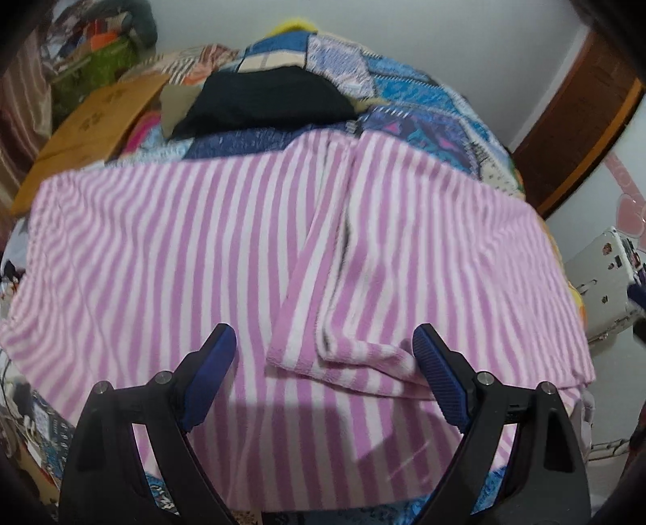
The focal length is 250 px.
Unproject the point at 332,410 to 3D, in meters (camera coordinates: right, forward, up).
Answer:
(0.004, 0.106, -0.073)

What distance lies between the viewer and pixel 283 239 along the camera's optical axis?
166 mm

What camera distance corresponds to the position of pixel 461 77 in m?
1.208

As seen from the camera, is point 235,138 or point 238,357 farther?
point 235,138

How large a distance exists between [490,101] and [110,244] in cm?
231.5

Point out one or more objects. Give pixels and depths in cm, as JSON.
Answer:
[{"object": "striped pants", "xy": [202, 250], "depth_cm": 15.0}, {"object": "black garment", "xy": [267, 101], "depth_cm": 28.4}]

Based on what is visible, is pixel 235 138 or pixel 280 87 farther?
pixel 280 87

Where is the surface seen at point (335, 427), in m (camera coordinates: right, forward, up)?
(0.006, 0.101, -0.081)

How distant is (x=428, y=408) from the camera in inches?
4.26

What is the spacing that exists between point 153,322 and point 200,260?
1.98 inches

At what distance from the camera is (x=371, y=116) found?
294 mm

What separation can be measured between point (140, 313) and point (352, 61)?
2.313ft

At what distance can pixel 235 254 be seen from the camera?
15.5 centimetres

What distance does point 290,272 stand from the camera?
6.03 inches

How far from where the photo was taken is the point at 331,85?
33.3 centimetres

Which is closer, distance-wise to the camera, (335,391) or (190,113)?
(335,391)

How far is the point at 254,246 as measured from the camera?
16.1cm

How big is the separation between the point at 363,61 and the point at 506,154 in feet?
1.506
